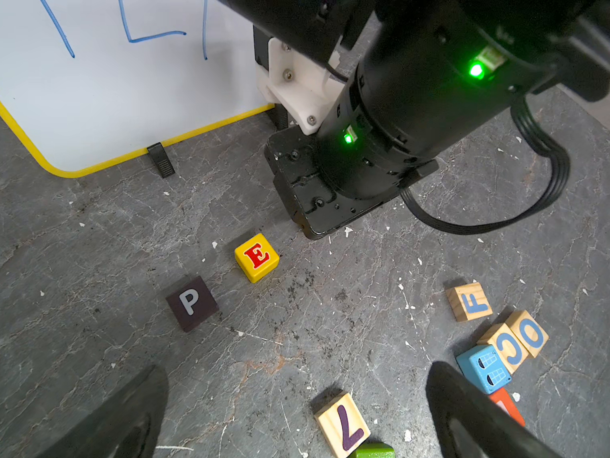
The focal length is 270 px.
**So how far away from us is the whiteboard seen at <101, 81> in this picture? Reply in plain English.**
The distance between the lens and the whiteboard seen at <101, 81> is 210 millimetres.

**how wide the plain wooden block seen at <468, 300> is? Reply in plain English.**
The width of the plain wooden block seen at <468, 300> is 33 millimetres.

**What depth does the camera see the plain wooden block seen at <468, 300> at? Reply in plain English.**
The estimated depth of the plain wooden block seen at <468, 300> from the camera is 255 millimetres.

